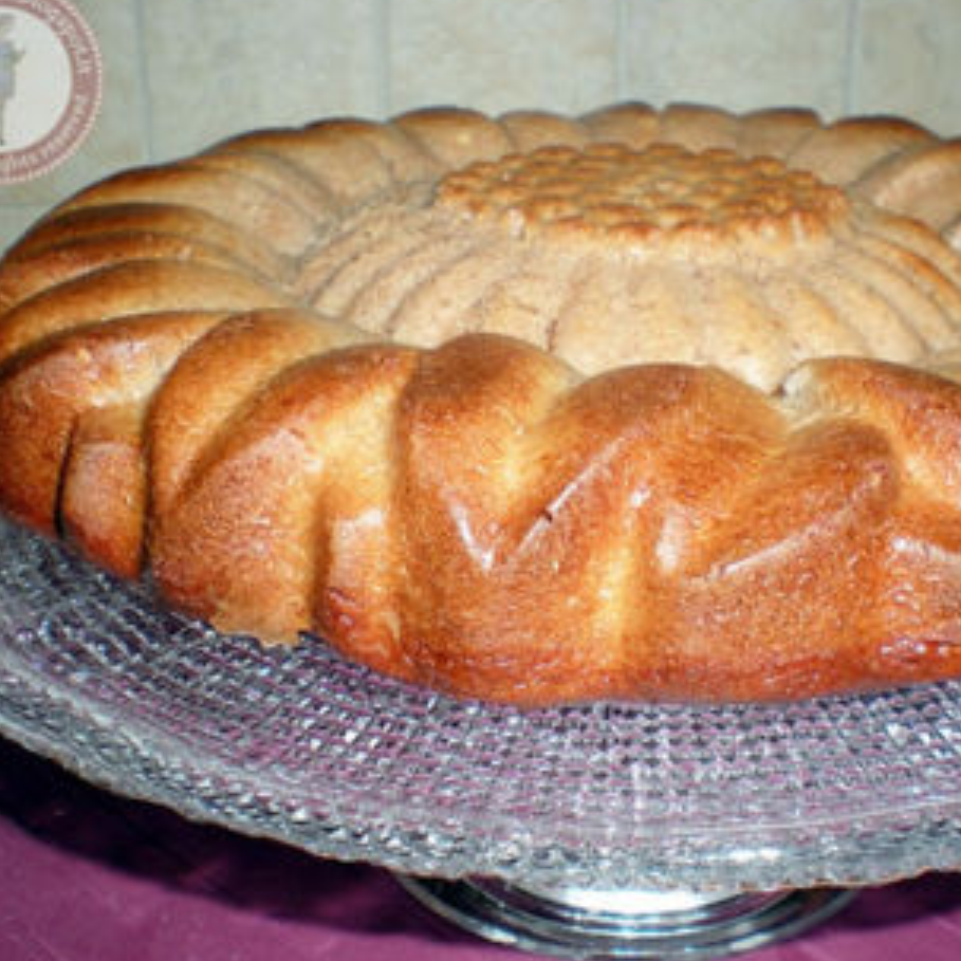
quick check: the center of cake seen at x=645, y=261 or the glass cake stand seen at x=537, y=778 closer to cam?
glass cake stand
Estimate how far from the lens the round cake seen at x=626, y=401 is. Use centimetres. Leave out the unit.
43.0
